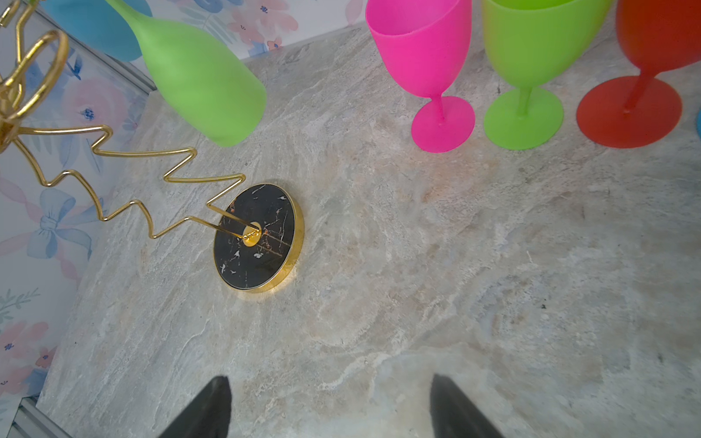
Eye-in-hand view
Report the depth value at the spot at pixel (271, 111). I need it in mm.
520 mm

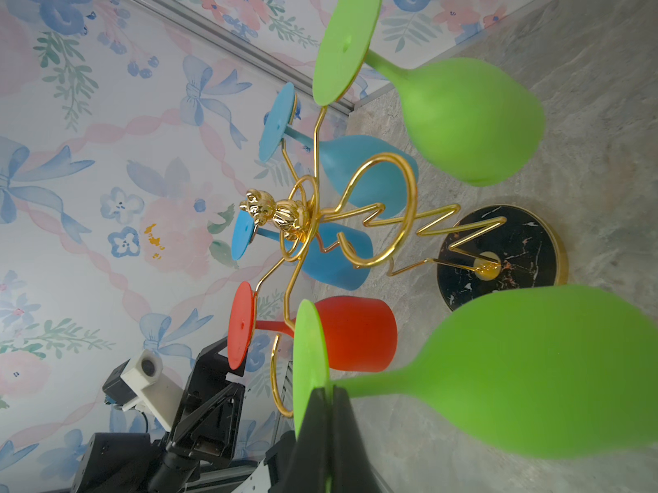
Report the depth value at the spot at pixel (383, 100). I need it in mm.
658 mm

